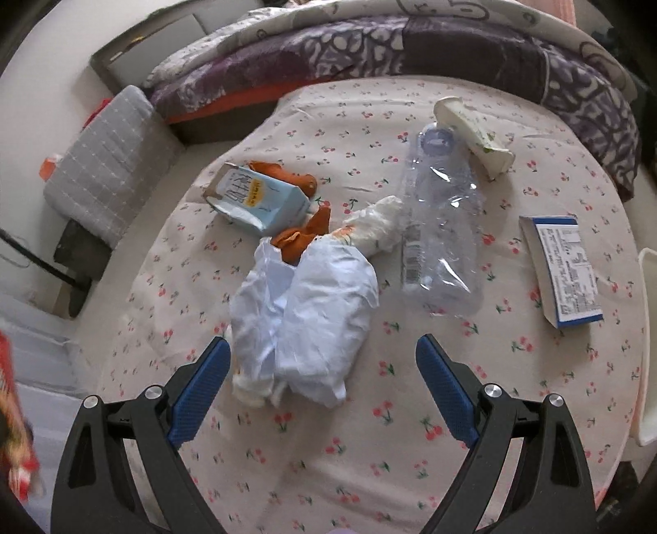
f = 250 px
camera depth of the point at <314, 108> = 12.9 inches
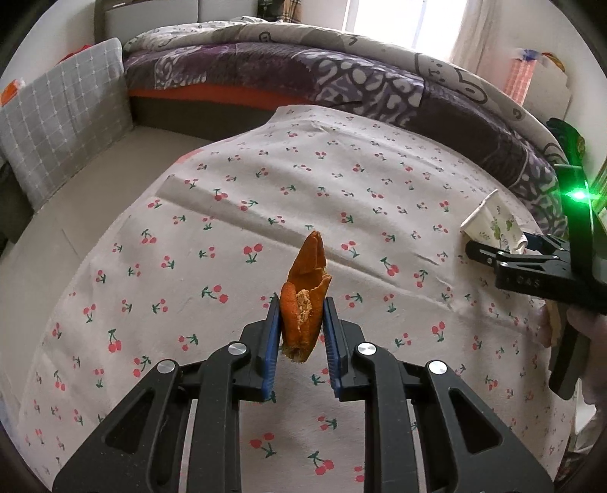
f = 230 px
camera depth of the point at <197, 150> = 10.6 inches
